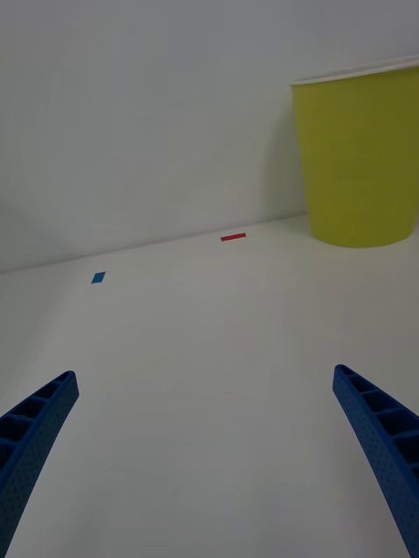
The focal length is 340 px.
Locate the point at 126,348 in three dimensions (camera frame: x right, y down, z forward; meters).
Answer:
(-0.098, 0.081, 0.410)

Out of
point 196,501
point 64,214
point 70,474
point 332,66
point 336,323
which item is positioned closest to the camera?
point 196,501

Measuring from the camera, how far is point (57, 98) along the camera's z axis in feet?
1.76

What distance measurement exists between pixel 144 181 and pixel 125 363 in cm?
35.4

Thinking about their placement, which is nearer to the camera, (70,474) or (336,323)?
(70,474)

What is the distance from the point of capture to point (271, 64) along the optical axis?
1.732 feet

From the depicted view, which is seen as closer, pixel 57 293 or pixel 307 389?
pixel 307 389

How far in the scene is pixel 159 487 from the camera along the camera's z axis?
0.810ft

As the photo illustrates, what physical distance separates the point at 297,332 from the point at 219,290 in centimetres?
14.2

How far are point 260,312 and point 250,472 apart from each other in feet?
0.67

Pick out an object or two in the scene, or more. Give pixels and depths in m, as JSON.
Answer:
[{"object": "light green bin", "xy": [358, 166], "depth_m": 0.444}]

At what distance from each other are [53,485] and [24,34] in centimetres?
58.1

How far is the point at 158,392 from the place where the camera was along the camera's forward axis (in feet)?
1.10

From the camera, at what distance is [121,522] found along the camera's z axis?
0.754 feet

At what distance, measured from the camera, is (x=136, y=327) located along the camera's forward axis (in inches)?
17.48

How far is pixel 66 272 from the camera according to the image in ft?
2.11

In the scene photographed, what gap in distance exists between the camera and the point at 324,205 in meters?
0.51

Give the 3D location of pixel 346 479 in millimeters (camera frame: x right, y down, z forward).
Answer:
(92, 133, 228)
